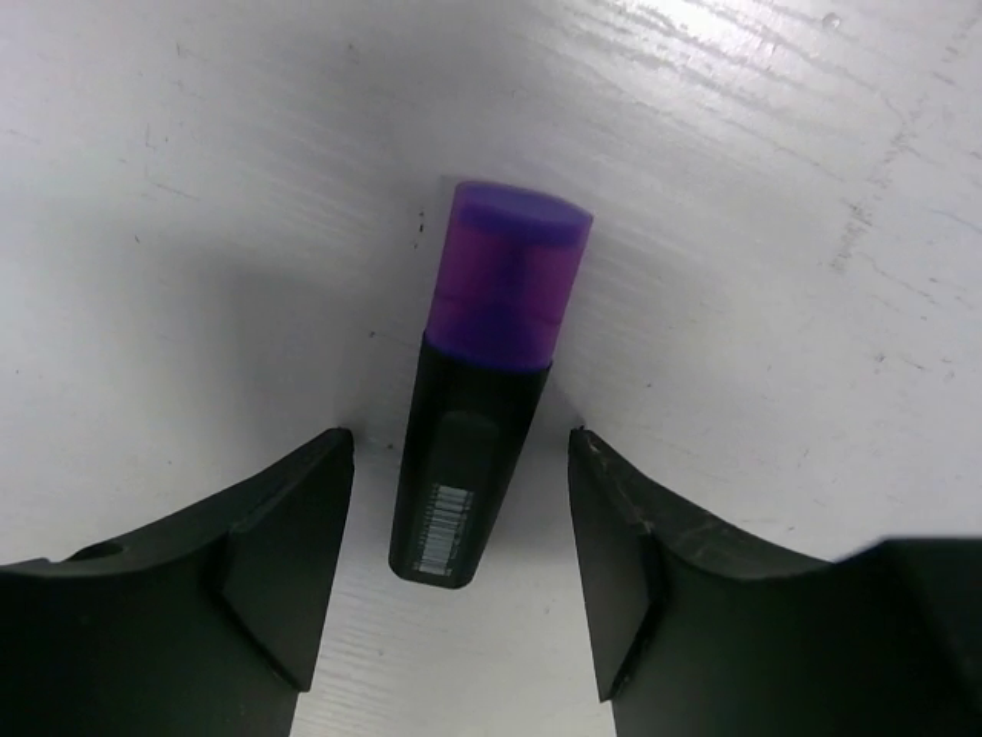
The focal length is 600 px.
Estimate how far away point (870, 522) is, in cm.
16.1
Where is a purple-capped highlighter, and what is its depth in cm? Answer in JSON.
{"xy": [491, 383], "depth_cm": 12.0}
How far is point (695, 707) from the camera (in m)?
0.06
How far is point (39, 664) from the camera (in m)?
0.05
